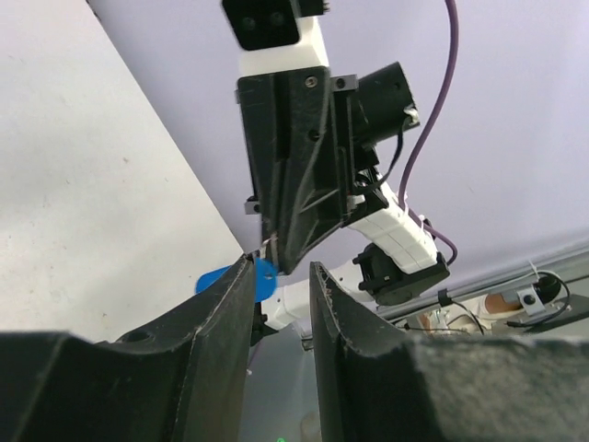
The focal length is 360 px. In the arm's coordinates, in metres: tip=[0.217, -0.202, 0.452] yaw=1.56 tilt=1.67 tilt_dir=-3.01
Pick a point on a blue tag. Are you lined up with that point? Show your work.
Blue tag: pixel (264, 269)
Where the gripper would land if lowered vertically: left of the image
Gap right in the image ≈ 0.015 m
Gap up in the image ≈ 0.019 m
Image right, in the arm's axes = (cos(yaw), sin(yaw)) = (cos(1.56), sin(1.56)) = (0.011, 1.000)
Image up, in the arm's axes = (-sin(yaw), cos(yaw)) = (-1.000, 0.011)
Move = gap right × image right + gap up × image up = 0.015 × (0.011, 1.000) + 0.019 × (-1.000, 0.011) = (-0.019, 0.015) m
New position = tip + move = (0.217, -0.202) + (-0.019, 0.015) = (0.198, -0.187) m
Distance to move = √((-0.019)² + 0.015²) = 0.024 m
Lined up (within 0.02 m)? 0.024 ≥ 0.02, so no
